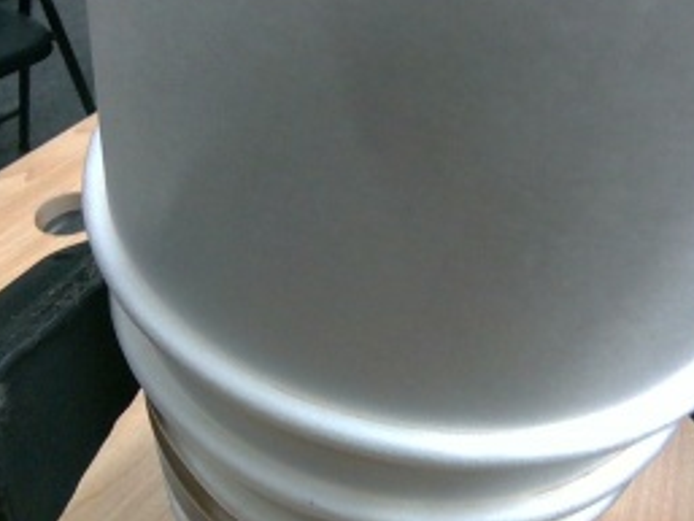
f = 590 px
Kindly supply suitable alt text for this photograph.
Close-up of a grey, rounded object with stacked pale rims above a light wooden surface.

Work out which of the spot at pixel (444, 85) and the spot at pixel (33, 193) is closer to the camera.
the spot at pixel (444, 85)

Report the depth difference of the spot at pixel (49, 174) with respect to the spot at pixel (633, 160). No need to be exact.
435 mm

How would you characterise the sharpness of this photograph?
The photograph is rather soft, with little fine detail visible.

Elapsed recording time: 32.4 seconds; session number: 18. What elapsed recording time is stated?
The stated elapsed recording time is 32.4 seconds.

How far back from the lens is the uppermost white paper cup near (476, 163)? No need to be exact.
36 mm

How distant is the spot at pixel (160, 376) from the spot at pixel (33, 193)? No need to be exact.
455 mm

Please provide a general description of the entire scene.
A smooth grey, rounded object with a pale rim fills most of the view, with further pale rims stacked beneath it. It stands over a light wooden surface that has a round hole, and a dark, rough-textured piece appears at the left edge. Part of a black chair is visible in the upper left corner.

